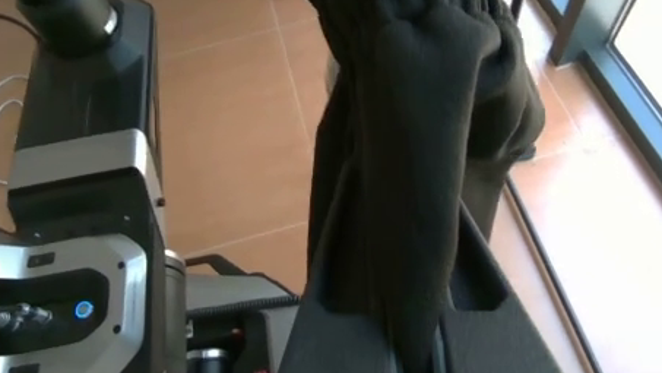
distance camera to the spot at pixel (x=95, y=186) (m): 0.525
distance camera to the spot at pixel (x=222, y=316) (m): 1.086
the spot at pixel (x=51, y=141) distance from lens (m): 0.545
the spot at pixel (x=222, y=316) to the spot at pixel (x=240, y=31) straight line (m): 1.217
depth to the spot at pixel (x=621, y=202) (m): 1.243
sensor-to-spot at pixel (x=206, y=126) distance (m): 1.677
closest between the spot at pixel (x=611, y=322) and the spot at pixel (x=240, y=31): spot at pixel (x=611, y=322)
